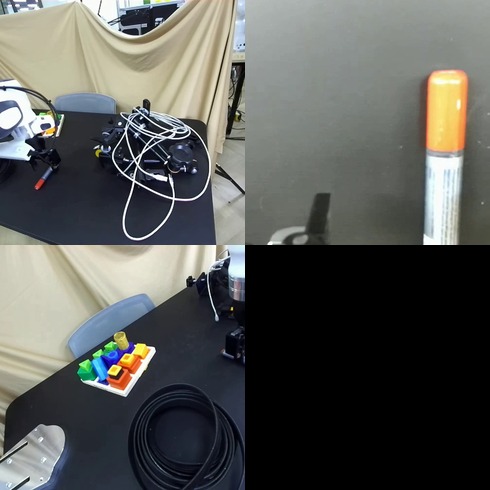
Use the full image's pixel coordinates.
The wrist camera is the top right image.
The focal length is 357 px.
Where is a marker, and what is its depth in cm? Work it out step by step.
Position in the image: (443, 185)
Endpoints: (425, 177), (462, 178)
Size in pixels = √((462 − 425)² + (178 − 177)²) = 37 px
Real size ≈ 1.8 cm
Depth = focal length × real size ÷ size in pixels = 357 × 1.8 ÷ 37 = 17.4 cm
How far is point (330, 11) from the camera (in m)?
0.17
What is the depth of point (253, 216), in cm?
20.3
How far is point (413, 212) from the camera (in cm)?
19.8
